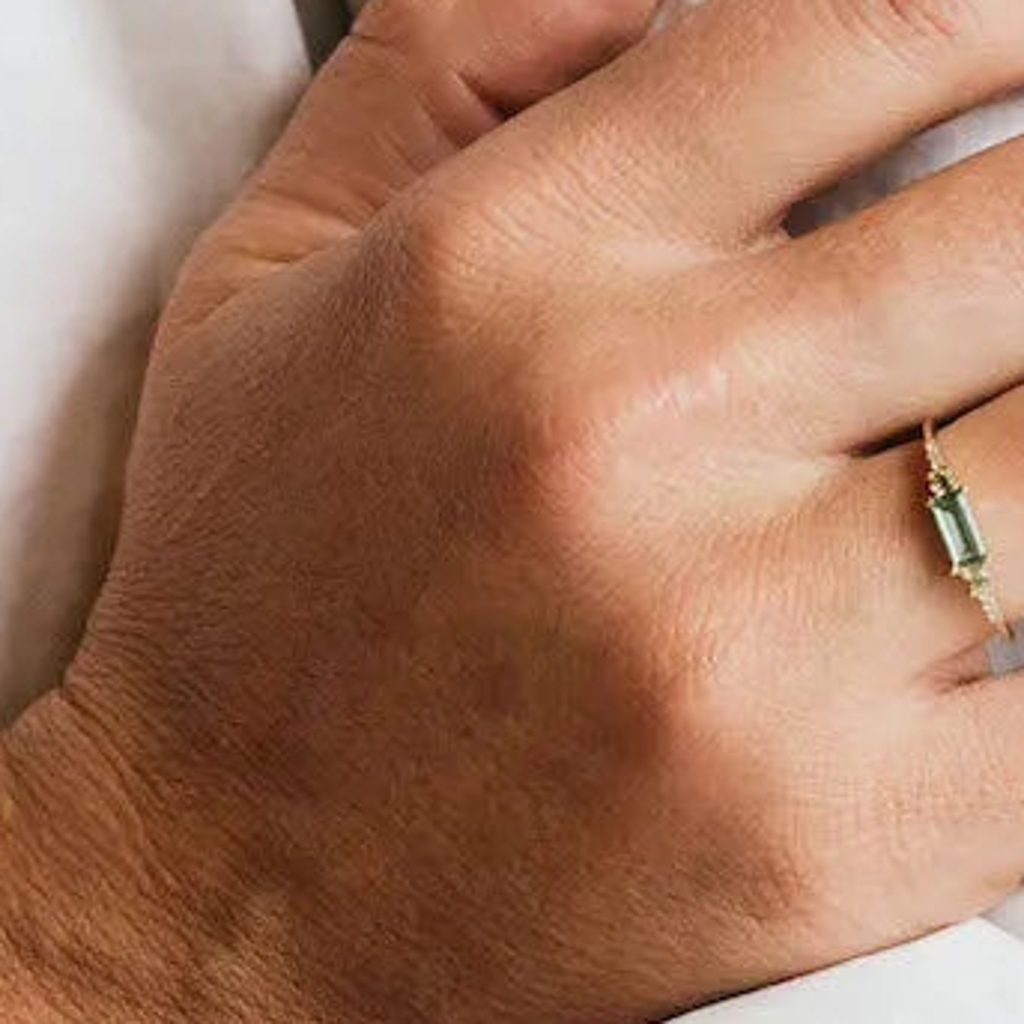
the gold ring longest dimension: 0.7 inches
sensor-to-gold ring distance: 11.7 inches
